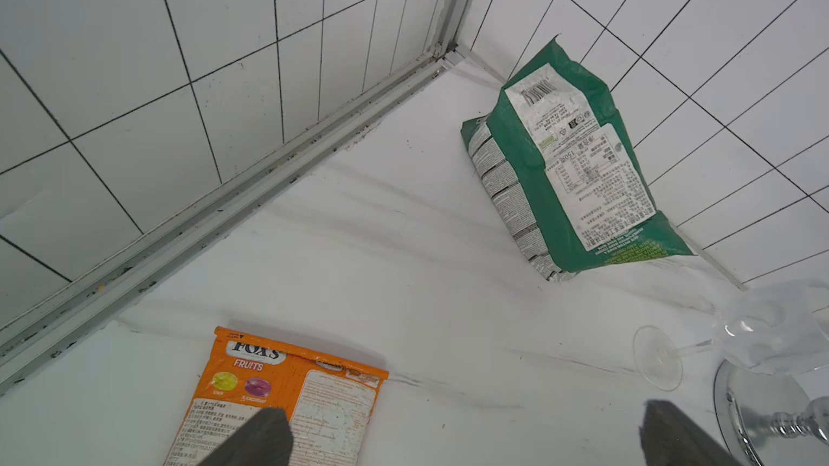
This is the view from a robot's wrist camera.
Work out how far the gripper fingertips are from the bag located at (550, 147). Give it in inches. 12.4
